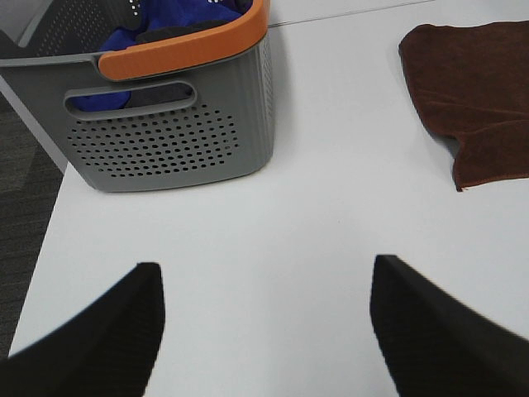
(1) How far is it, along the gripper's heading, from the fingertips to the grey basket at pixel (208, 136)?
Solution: The axial distance from the jaws to the grey basket at pixel (208, 136) is 30.3 centimetres.
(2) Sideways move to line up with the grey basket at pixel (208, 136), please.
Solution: The lateral offset of the grey basket at pixel (208, 136) from the gripper fingertips is 5.1 centimetres left.
